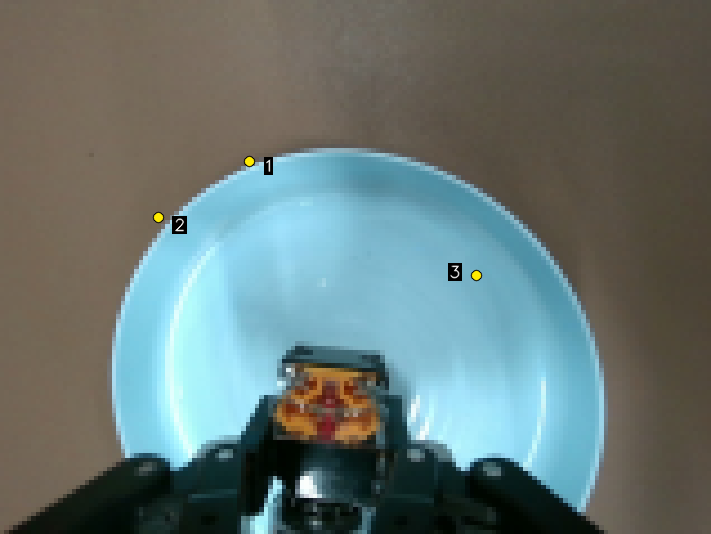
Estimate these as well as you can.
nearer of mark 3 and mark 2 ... mark 3
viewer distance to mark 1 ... 0.180 m
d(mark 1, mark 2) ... 0.049 m
